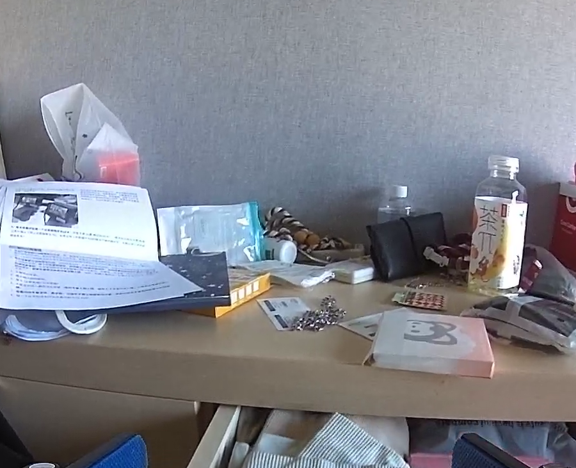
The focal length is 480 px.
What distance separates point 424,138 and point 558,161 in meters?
0.224

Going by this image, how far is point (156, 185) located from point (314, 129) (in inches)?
10.80

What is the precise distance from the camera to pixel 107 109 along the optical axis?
27.41 inches

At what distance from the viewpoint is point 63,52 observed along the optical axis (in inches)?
30.00

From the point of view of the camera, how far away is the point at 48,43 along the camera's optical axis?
2.500ft

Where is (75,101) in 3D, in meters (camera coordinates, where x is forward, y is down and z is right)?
(0.705, -0.229, -0.341)

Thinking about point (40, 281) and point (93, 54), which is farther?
point (93, 54)

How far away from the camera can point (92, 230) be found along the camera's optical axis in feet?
1.813

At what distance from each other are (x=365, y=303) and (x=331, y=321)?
7.7cm

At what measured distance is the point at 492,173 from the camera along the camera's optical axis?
1.821 feet

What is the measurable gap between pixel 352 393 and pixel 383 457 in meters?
0.059

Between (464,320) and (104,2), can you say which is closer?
(464,320)

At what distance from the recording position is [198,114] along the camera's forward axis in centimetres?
75.0

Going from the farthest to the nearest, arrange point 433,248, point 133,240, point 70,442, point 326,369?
point 433,248 → point 133,240 → point 70,442 → point 326,369

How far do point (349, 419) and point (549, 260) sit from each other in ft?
1.298

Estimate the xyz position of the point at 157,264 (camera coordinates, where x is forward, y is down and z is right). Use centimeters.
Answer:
(56.6, 3.4, -15.8)

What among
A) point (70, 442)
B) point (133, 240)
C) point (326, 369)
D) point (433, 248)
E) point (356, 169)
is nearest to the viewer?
point (326, 369)

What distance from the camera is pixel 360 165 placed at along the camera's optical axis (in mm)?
727

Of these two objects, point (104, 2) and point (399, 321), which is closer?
point (399, 321)

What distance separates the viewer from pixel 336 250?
0.705 m

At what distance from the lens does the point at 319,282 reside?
585 millimetres

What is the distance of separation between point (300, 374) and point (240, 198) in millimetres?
435

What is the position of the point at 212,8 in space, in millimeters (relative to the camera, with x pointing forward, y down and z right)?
(716, -376, -122)
